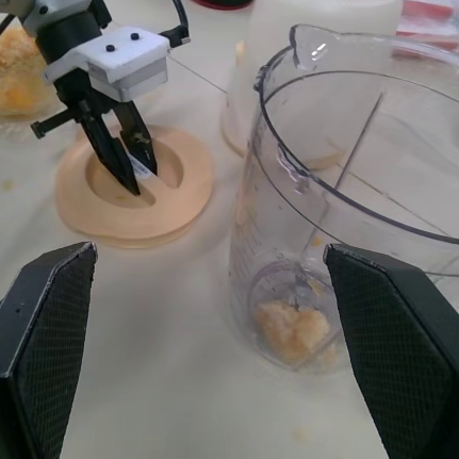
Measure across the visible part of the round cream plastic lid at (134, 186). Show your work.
Physical size ≈ 13.6 cm
Edges: (55, 186), (212, 186)
Size in pixels = 212 - 55 = 157 px
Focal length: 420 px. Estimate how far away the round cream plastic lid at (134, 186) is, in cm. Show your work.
Distance from the camera = focal length · physical size / size in pixels = 420 · 13.6 / 157 = 36.4 cm
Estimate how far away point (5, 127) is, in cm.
40.5
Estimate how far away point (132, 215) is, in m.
0.337
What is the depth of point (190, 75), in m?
0.510
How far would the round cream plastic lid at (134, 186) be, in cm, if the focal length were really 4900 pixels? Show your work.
Distance from the camera = focal length · physical size / size in pixels = 4900 · 13.6 / 157 = 424.5 cm
